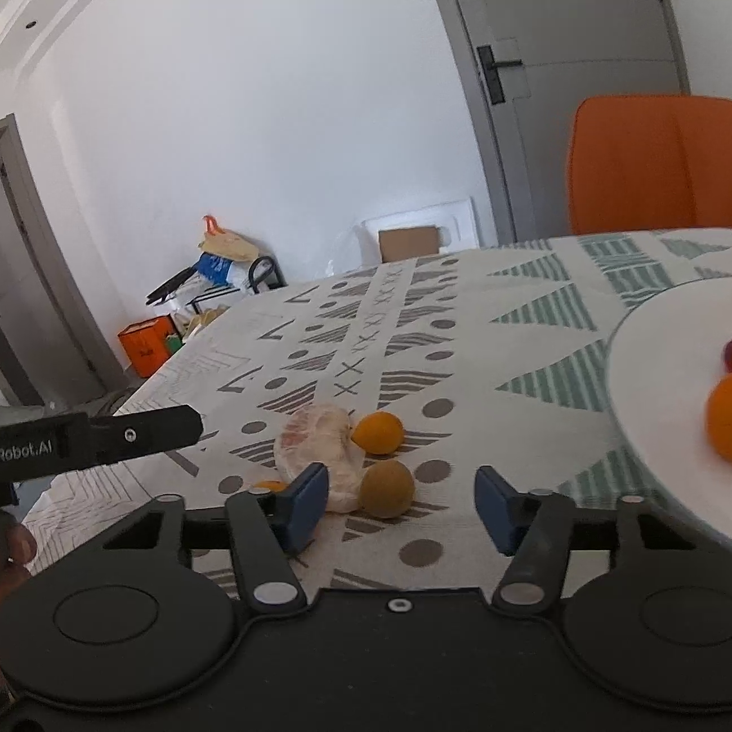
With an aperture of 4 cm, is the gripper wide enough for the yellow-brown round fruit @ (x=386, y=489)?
yes
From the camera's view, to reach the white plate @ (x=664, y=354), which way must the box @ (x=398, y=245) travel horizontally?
right
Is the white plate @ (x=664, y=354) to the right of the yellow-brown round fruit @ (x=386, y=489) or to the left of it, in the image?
right
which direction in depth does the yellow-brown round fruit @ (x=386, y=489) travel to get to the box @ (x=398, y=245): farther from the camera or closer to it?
farther
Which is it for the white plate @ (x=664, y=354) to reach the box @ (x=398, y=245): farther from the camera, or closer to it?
farther
